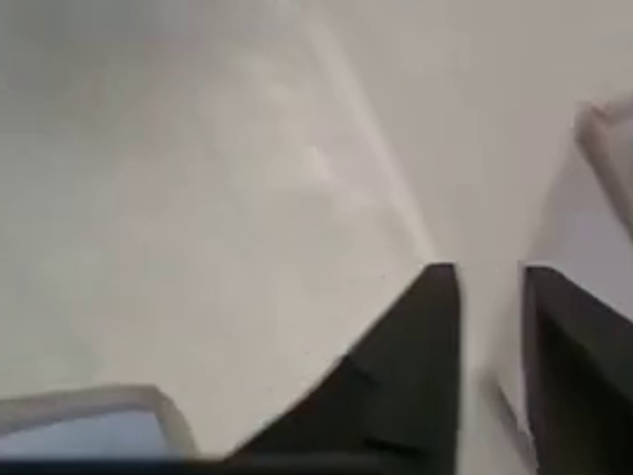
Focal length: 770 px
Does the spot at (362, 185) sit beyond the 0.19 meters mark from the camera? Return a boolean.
True
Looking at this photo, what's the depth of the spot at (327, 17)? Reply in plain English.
0.496 meters.
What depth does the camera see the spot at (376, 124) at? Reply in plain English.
The spot at (376, 124) sits about 0.457 meters away.
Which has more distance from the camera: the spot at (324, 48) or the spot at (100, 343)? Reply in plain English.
The spot at (324, 48) is further away.
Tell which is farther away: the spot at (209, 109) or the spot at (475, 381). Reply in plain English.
That's the spot at (209, 109).
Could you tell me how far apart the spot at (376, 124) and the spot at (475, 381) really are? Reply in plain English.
Somewhere around 0.163 meters.
